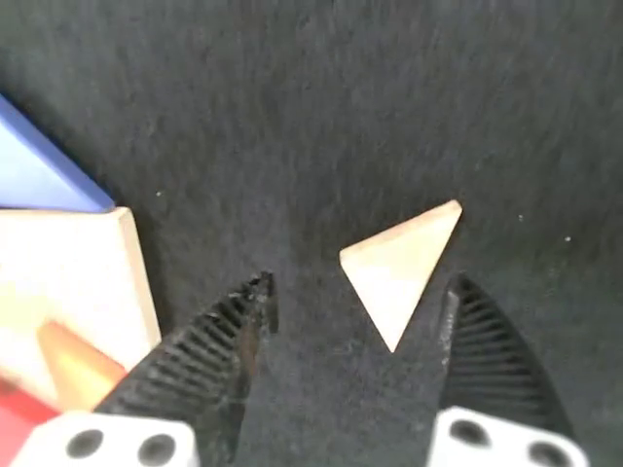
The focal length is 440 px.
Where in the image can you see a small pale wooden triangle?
(399, 268)

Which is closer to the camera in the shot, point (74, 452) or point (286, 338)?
point (74, 452)

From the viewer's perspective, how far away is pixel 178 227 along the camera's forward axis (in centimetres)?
12.6

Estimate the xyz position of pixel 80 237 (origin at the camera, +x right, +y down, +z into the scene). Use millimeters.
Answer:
(-63, 3, 123)

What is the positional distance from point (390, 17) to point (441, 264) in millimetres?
67

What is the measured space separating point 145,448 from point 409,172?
0.086 m

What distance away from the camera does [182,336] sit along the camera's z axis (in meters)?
0.101

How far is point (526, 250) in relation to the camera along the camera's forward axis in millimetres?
125

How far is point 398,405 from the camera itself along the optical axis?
14.9 cm

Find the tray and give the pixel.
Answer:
[89,264]

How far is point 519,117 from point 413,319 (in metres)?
0.064

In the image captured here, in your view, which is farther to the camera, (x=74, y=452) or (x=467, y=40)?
(x=467, y=40)

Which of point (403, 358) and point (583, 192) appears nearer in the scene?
point (583, 192)

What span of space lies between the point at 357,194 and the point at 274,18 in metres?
0.048

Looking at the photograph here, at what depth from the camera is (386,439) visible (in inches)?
6.12

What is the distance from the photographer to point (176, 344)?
9.9 centimetres

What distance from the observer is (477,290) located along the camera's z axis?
0.116 metres

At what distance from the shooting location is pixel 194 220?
12.5 cm

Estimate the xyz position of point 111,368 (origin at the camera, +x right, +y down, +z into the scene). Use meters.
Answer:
(-0.062, 0.046, 0.143)
